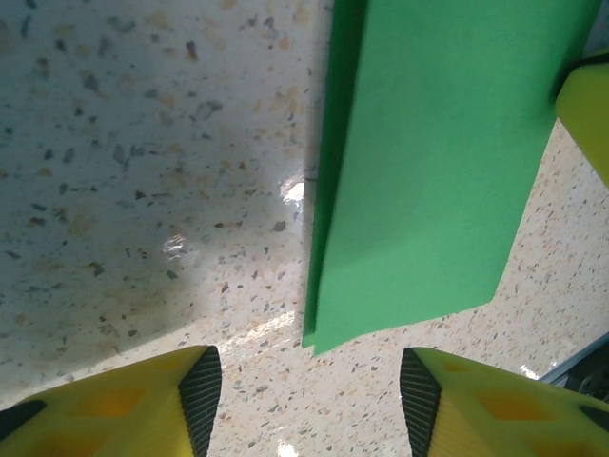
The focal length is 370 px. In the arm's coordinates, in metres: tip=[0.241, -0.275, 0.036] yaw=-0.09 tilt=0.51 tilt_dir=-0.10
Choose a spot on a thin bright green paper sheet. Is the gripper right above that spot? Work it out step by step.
Thin bright green paper sheet: at (439, 114)
Where the gripper would land: (269, 305)
Gap right in the picture ~ 0.058 m
Gap up in the picture ~ 0.052 m
Picture right, in the arm's axes = (cos(yaw), sin(yaw)) = (cos(-0.09), sin(-0.09)) = (0.996, -0.090)
Picture up, in the arm's axes = (-sin(yaw), cos(yaw)) = (0.090, 0.996)
Move = gap right * picture right + gap up * picture up = 0.058 * (0.996, -0.090) + 0.052 * (0.090, 0.996) = (0.062, 0.047) m
New position = tip + move = (0.241, -0.275) + (0.062, 0.047) = (0.303, -0.228) m
Length of the move = sqrt(0.062**2 + 0.047**2) = 0.078 m
Lined up (within 0.02 m)? 0.078 >= 0.02, so no
